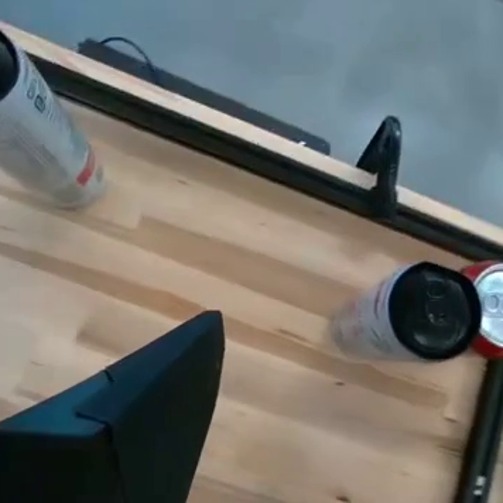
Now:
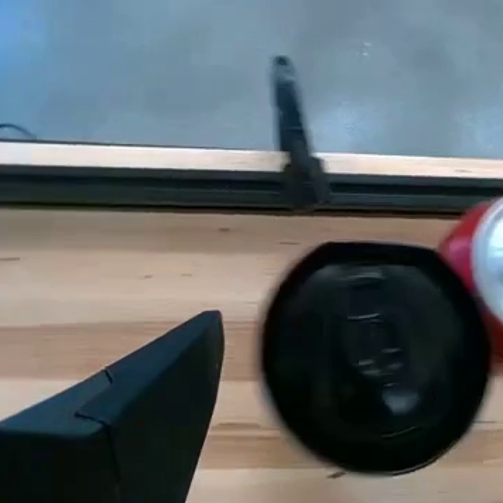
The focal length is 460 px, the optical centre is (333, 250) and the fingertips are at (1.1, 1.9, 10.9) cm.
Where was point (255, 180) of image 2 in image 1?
[351, 189]
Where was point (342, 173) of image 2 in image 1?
[407, 205]
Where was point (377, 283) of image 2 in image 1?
[440, 284]
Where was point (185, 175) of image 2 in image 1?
[311, 171]
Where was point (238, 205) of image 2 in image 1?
[335, 201]
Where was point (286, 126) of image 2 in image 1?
[385, 162]
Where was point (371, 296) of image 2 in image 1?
[438, 289]
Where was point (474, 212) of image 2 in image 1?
[480, 263]
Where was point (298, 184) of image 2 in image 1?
[378, 203]
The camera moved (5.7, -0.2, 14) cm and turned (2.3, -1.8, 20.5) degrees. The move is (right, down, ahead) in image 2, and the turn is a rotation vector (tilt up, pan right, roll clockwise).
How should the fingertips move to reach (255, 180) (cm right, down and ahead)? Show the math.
In image 1: (351, 189)
Lens distortion: small
With the camera's turn undone = (351, 189) rotated by (-2.3, 1.8, -20.5) degrees = (346, 202)
Disparity in x = 346 - 255 = 91 px
Pixels from centre = 346 - 333 = 13 px
Depth = (focal length * move right - pixels from centre * move ahead) / disparity = (460 * 5.7 - 13 * 14) / 91 = (2622 - 182) / 91 = 2440 / 91 = 26.8 cm
Right of the camera = (x - centre x) * depth / focal length = (255 - 333) * 26.8 / 460 = -4.5 cm
Down from the camera = (y - centre y) * depth / focal length = (180 - 250) * 26.8 / 460 = -4.1 cm
Offset = (right, down, depth) - fingertips = (-4.5, -4.1, 26.8) - (1.1, 1.9, 10.9) = (-5.6, -6.0, 15.9) cm
Would closing now pinch that exact spot? no
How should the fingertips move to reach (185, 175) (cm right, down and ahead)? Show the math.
In image 1: (311, 171)
Lens distortion: small
With the camera's turn undone = (311, 171) rotated by (-2.3, 1.8, -20.5) degrees = (302, 200)
Disparity in x = 302 - 185 = 117 px
Pixels from centre = 302 - 333 = -31 px
Depth = (focal length * move right - pixels from centre * move ahead) / disparity = (460 * 5.7 - (-31) * 14) / 117 = (2622 - (-434)) / 117 = 3056 / 117 = 26.1 cm
Right of the camera = (x - centre x) * depth / focal length = (185 - 333) * 26.1 / 460 = -8.4 cm
Down from the camera = (y - centre y) * depth / focal length = (175 - 250) * 26.1 / 460 = -4.3 cm
Offset = (right, down, depth) - fingertips = (-8.4, -4.3, 26.1) - (1.1, 1.9, 10.9) = (-9.5, -6.2, 15.2) cm
Would closing now pinch that exact spot? no
